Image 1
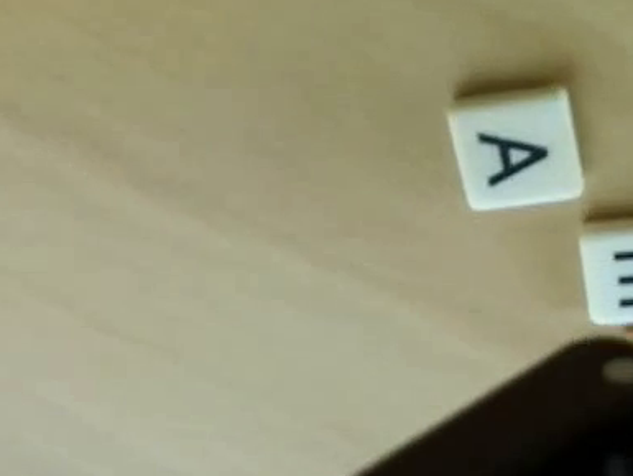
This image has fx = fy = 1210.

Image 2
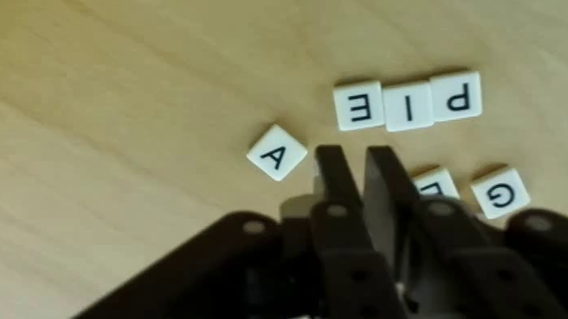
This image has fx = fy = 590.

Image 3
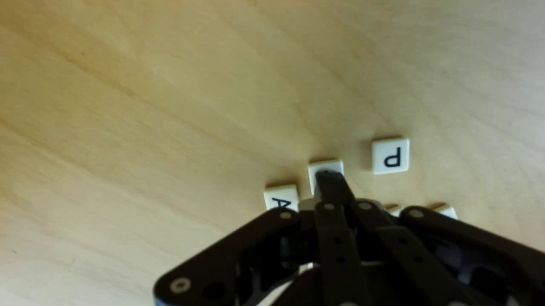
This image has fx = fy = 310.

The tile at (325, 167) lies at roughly 0.170 m from the camera.
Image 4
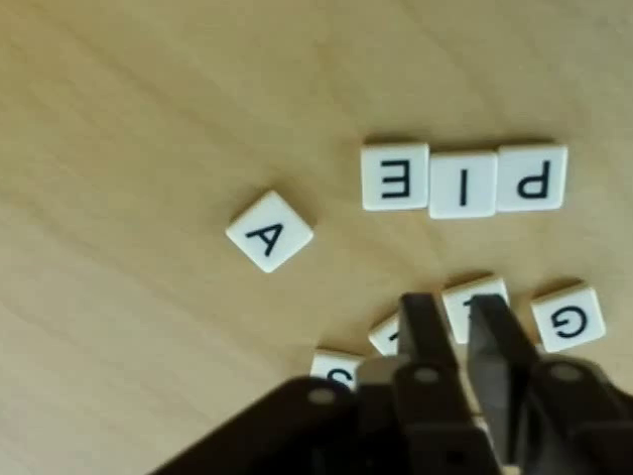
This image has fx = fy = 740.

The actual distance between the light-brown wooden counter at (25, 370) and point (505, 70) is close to 0.175 m.
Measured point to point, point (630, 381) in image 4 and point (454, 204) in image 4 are 0.089 m apart.
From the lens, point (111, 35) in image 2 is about 0.230 m away.
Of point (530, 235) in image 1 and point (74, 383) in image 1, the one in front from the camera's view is point (530, 235) in image 1.
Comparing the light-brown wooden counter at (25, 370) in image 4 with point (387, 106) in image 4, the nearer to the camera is point (387, 106) in image 4.
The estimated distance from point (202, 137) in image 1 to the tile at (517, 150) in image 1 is 0.051 m.
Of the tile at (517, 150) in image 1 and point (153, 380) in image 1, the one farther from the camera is point (153, 380) in image 1.
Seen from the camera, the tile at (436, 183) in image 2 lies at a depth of 0.252 m.
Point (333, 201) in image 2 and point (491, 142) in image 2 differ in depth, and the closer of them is point (333, 201) in image 2.
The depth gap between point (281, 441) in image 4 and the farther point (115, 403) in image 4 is 0.138 m.
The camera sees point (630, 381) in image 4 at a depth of 0.237 m.
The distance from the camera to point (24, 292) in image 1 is 0.226 m.
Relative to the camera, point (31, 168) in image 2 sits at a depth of 0.257 m.
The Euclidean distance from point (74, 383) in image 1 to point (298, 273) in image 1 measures 0.050 m.
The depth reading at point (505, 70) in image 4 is 0.196 m.
